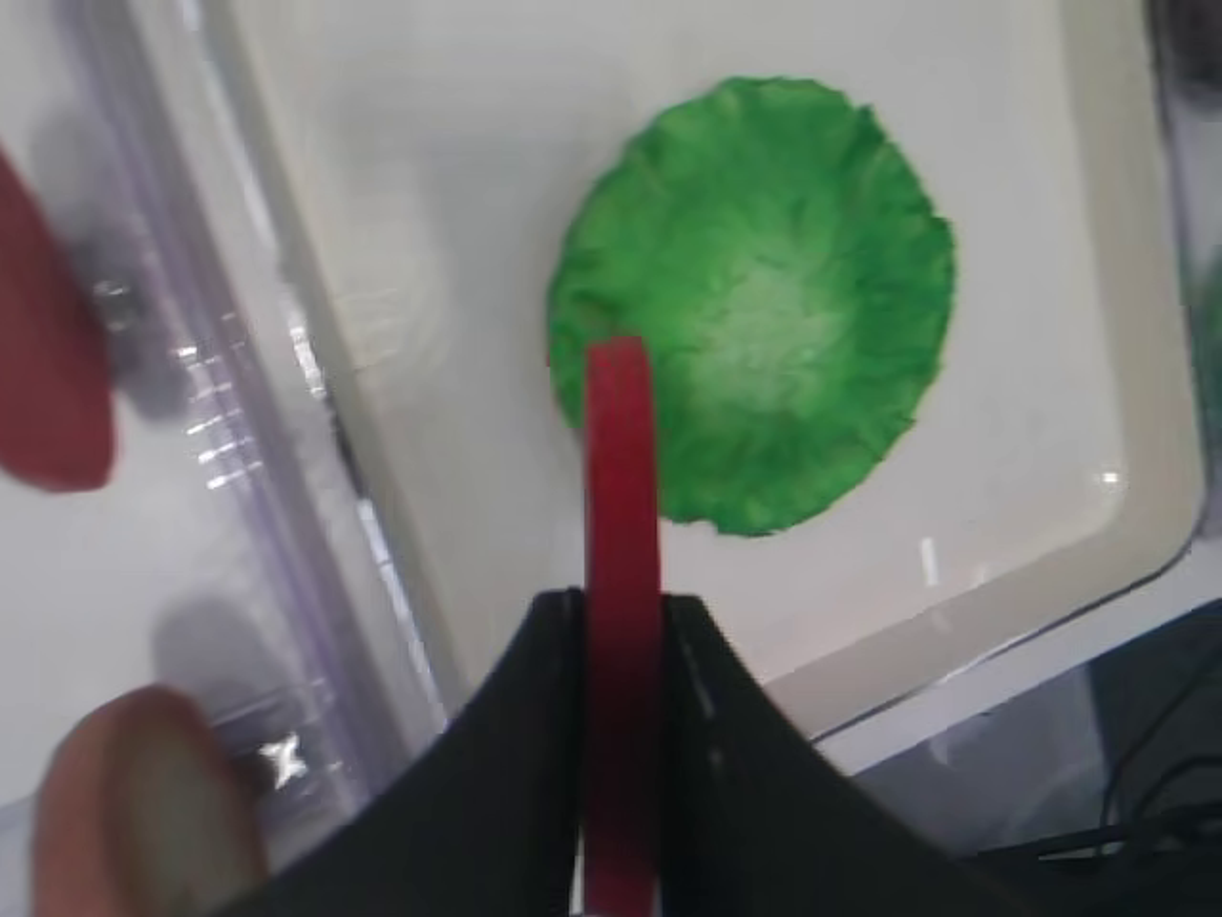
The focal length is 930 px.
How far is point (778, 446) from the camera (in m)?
0.268
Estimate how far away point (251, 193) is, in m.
0.239
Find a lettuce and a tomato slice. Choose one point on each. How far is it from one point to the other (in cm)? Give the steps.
Lettuce: at (764, 308), depth ≈ 26.0 cm
Tomato slice: at (621, 497), depth ≈ 10.4 cm
Offset in the image plane ≈ 5.7 cm
Depth offset = 26.0 - 10.4 = 15.6 cm
Straight-line distance = √(offset in the image plane² + depth offset²) = √(5.7² + 15.6²) = 16.6 cm
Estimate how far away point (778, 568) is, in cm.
29.5
